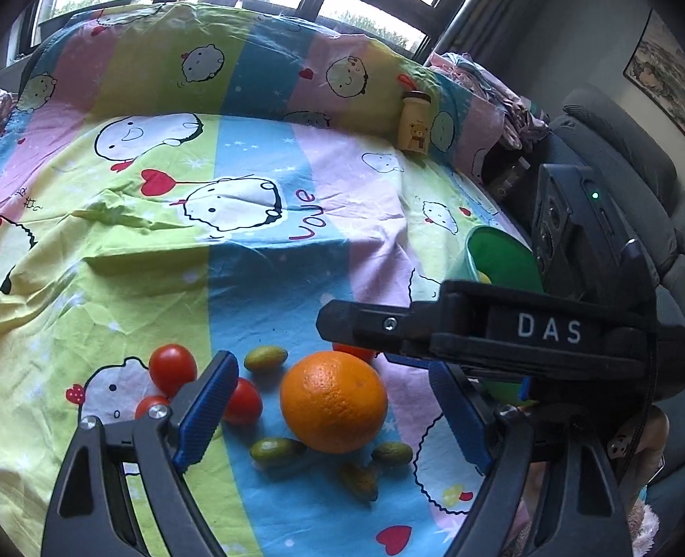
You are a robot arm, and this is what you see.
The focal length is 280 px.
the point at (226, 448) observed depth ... 134 mm.
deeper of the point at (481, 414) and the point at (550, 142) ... The point at (550, 142).
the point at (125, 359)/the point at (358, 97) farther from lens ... The point at (358, 97).
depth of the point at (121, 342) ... 132 mm.
